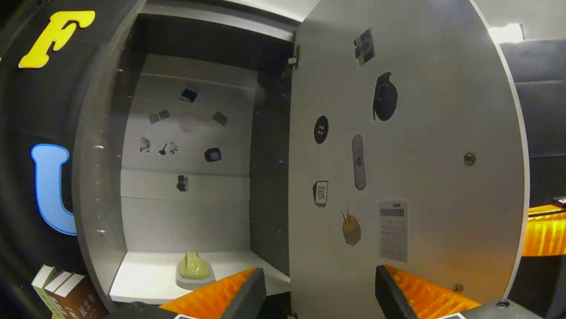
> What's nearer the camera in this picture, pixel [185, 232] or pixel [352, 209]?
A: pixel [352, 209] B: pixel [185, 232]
A: pixel [352, 209]
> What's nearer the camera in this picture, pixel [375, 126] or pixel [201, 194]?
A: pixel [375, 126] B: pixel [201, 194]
A: pixel [375, 126]
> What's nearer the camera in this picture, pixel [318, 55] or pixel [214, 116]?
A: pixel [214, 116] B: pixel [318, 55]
B: pixel [318, 55]
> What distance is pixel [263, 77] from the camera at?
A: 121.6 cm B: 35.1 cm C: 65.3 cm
C: 65.3 cm
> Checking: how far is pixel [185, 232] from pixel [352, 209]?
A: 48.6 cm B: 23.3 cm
A: 48.6 cm
